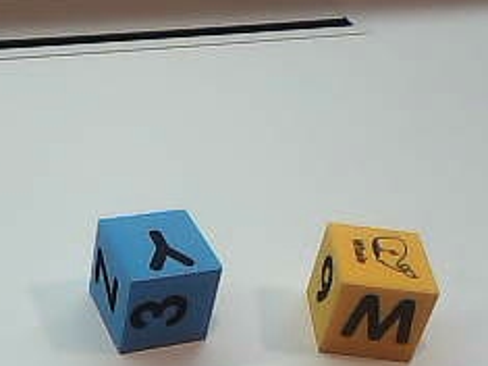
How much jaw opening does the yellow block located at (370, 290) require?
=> 2.7 inches.
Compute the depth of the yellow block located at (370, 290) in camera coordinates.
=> 18.7 inches.
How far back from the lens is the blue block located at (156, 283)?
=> 18.1 inches.
